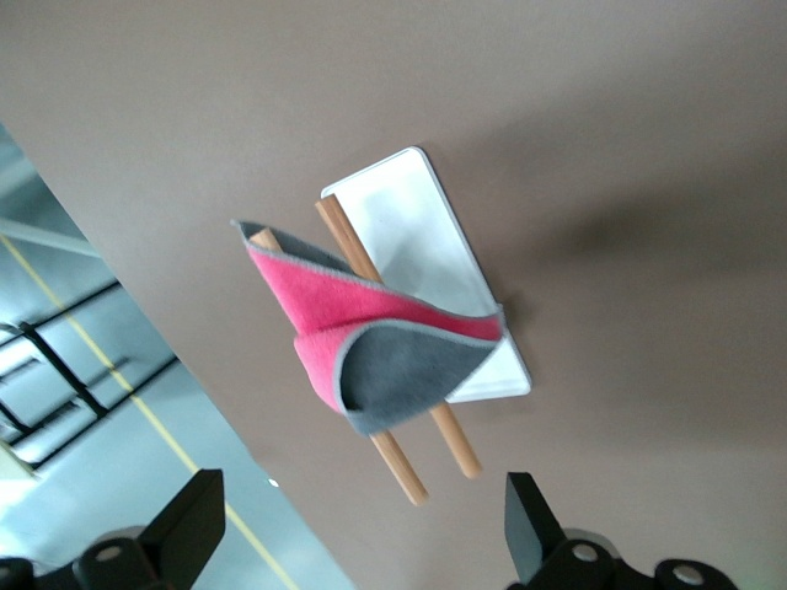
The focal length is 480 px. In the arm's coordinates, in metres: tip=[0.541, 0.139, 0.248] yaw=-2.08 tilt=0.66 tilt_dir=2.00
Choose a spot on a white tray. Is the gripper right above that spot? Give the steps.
White tray: at (395, 203)
Where the gripper would land: (524, 205)
Error right in the picture ≈ -0.103 m
Error up in the picture ≈ -0.014 m
Picture right, in the arm's axes = (cos(yaw), sin(yaw)) = (cos(-2.08), sin(-2.08)) = (-0.487, -0.873)
Picture up, in the arm's axes = (-sin(yaw), cos(yaw)) = (0.873, -0.487)
Move = error right × picture right + error up × picture up = -0.103 × (-0.487, -0.873) + (-0.014) × (0.873, -0.487) = (0.038, 0.097) m
Goal = tip + move = (0.541, 0.139) + (0.038, 0.097) = (0.579, 0.236) m
Distance to move = √(0.038² + 0.097²) = 0.104 m
Lined up (within 0.02 m)? 0.104 ≥ 0.02, so no
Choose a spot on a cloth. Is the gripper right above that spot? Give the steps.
Cloth: at (384, 355)
Where the gripper would land: (524, 205)
Error right in the picture ≈ -0.057 m
Error up in the picture ≈ -0.065 m
Picture right, in the arm's axes = (cos(yaw), sin(yaw)) = (cos(-2.08), sin(-2.08)) = (-0.487, -0.873)
Picture up, in the arm's axes = (-sin(yaw), cos(yaw)) = (0.873, -0.487)
Move = error right × picture right + error up × picture up = -0.057 × (-0.487, -0.873) + (-0.065) × (0.873, -0.487) = (-0.029, 0.081) m
Goal = tip + move = (0.541, 0.139) + (-0.029, 0.081) = (0.512, 0.220) m
Distance to move = √((-0.029)² + 0.081²) = 0.086 m
Lined up (within 0.02 m)? 0.086 ≥ 0.02, so no
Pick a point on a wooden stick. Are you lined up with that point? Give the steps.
Wooden stick: at (328, 205)
Where the gripper would land: (524, 205)
Error right in the picture ≈ -0.103 m
Error up in the picture ≈ 0.024 m
Picture right, in the arm's axes = (cos(yaw), sin(yaw)) = (cos(-2.08), sin(-2.08)) = (-0.487, -0.873)
Picture up, in the arm's axes = (-sin(yaw), cos(yaw)) = (0.873, -0.487)
Move = error right × picture right + error up × picture up = -0.103 × (-0.487, -0.873) + 0.024 × (0.873, -0.487) = (0.071, 0.078) m
Goal = tip + move = (0.541, 0.139) + (0.071, 0.078) = (0.612, 0.217) m
Distance to move = √(0.071² + 0.078²) = 0.105 m
Lined up (within 0.02 m)? 0.105 ≥ 0.02, so no
